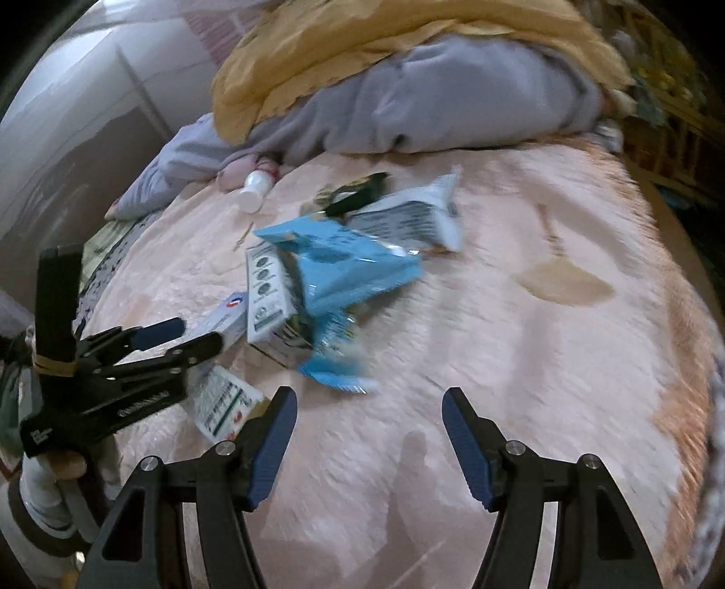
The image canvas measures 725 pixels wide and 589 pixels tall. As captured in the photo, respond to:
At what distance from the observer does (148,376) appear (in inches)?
4.95

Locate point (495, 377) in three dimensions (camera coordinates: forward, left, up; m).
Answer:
(0.142, -0.073, -0.032)

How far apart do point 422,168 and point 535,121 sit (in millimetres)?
147

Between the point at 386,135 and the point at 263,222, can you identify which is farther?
the point at 263,222

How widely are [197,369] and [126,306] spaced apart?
0.420 metres

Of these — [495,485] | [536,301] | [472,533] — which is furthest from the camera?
[536,301]

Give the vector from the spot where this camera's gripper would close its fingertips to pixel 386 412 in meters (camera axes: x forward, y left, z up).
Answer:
(0.028, -0.011, -0.017)

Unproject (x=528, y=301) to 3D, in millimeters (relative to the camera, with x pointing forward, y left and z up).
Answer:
(162, -107, 13)

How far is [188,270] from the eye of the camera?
37.7cm

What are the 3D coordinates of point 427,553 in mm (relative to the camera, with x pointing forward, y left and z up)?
(97, -30, -112)

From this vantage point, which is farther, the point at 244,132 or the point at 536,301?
the point at 244,132

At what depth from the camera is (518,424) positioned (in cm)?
11.9

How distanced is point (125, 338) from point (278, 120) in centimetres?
39.0

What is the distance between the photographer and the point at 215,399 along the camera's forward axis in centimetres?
17.9

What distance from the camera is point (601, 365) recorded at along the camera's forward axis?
115mm

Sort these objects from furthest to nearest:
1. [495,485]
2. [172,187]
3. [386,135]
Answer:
[172,187] > [386,135] > [495,485]

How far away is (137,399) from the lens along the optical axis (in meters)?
0.113

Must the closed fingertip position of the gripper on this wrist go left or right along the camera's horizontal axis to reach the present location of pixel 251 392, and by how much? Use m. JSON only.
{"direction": "left", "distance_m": 0.076}

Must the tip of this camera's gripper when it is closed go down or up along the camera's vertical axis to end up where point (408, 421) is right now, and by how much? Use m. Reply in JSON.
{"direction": "down", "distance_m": 0.020}

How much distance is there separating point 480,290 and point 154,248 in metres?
0.676

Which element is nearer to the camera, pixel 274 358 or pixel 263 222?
pixel 274 358

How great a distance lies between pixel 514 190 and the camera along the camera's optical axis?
8.22 inches

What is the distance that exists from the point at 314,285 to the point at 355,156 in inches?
10.89

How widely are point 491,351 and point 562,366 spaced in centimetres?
4.5

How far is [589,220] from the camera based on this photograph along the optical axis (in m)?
0.156

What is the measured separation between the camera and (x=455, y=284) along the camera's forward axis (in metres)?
0.193

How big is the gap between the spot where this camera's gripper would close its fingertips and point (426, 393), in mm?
43
